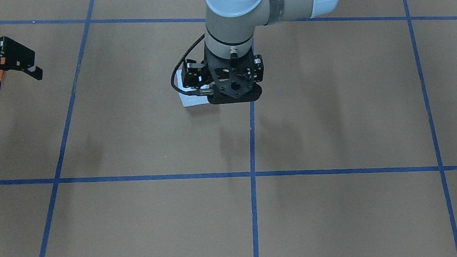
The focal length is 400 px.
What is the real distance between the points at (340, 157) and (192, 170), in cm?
31.3
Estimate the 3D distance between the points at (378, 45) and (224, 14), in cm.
54.7
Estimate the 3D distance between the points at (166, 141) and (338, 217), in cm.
39.2
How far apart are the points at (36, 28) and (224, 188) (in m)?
0.609
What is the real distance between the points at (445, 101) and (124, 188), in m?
0.732
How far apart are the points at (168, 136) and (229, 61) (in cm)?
30.9
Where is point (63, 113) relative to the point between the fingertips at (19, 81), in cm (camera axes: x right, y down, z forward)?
0.6, 5.6, 13.8
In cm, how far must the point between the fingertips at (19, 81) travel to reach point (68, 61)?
19.9
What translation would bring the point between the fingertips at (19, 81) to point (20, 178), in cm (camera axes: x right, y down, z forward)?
-4.6, 18.8, 7.3
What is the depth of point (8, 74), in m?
0.901
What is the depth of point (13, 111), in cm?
86.6
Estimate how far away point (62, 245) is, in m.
0.758
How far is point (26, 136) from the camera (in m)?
0.845
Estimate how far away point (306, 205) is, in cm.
81.4
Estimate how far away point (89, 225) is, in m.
0.778
